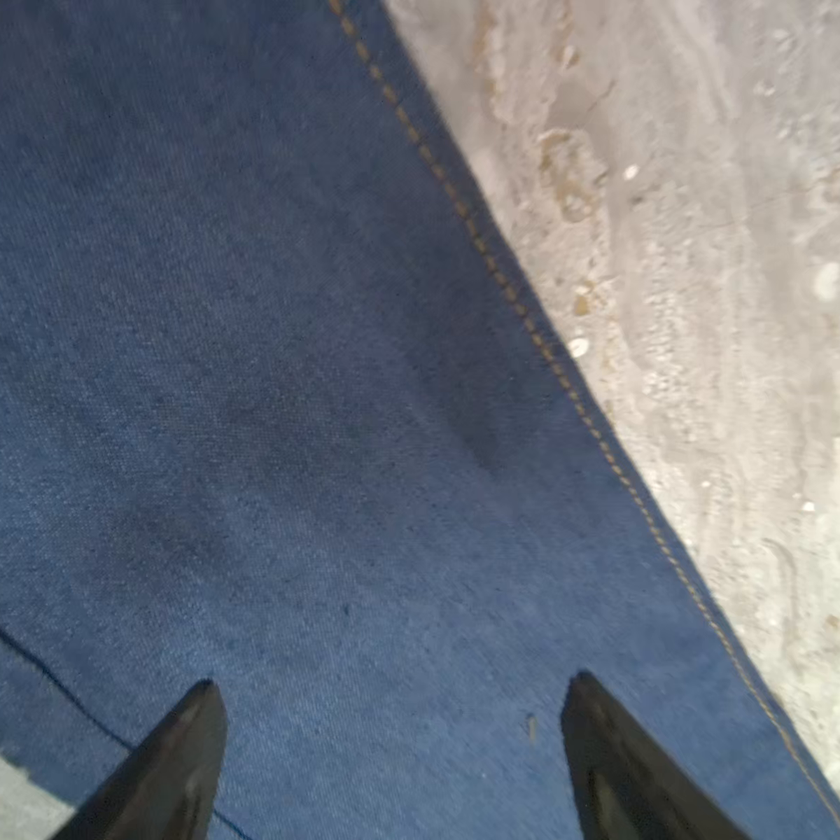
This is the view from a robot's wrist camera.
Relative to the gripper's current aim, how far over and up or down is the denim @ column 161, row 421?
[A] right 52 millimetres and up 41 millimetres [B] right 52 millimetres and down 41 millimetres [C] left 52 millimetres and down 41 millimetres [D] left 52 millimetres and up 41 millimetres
D

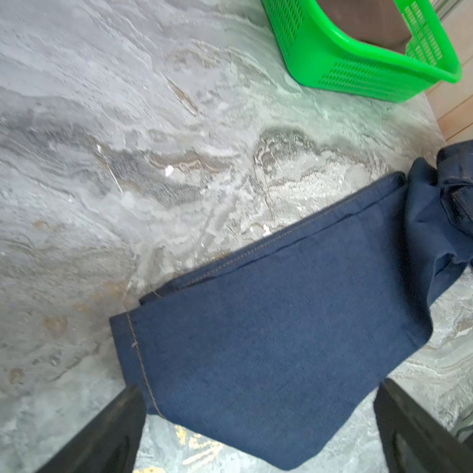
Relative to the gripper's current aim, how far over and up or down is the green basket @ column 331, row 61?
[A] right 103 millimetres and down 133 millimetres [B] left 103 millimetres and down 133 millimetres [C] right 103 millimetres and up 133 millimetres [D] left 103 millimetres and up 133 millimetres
C

